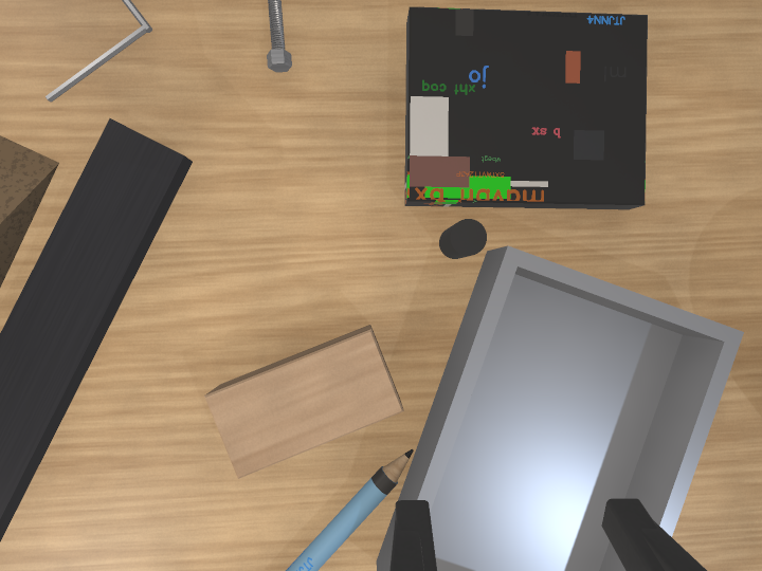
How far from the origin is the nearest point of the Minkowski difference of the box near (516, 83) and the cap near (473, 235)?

About 0.9 centimetres.

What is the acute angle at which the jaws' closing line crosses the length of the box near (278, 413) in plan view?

About 21°.

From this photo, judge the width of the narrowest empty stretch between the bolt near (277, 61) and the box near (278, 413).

About 12.0 centimetres.

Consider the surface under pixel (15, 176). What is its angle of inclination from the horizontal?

About 26°.

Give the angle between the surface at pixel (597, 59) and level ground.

About 0°.

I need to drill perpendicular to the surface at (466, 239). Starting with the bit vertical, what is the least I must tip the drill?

About 0°.

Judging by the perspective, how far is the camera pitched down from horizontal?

About 88°.

